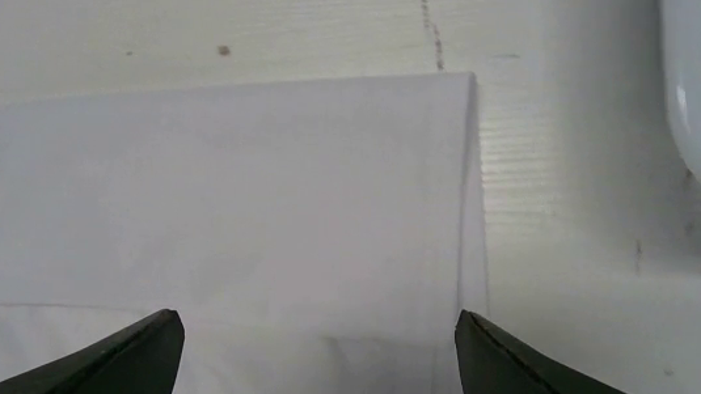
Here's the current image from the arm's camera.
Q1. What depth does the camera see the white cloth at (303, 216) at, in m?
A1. Approx. 0.264 m.

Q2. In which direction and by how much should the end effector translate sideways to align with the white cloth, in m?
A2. 0.013 m to the left.

